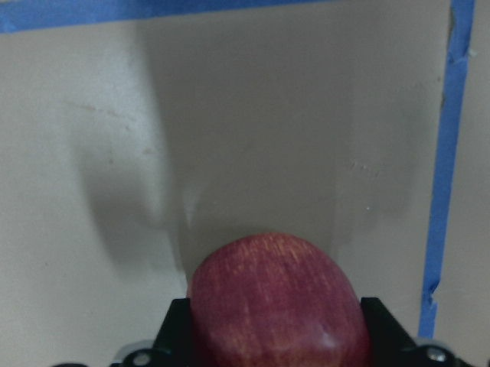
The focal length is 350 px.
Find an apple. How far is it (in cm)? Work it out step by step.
Location: (274, 303)
Edges: (191, 300), (357, 300)
Size in pixels = 357 - 191 = 166 px
True size ≈ 6.2 cm
Depth = focal length * true size / size in pixels = 350 * 6.2 / 166 = 13.1 cm
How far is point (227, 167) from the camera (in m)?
0.153
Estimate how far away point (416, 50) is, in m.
0.146
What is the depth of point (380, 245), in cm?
17.9
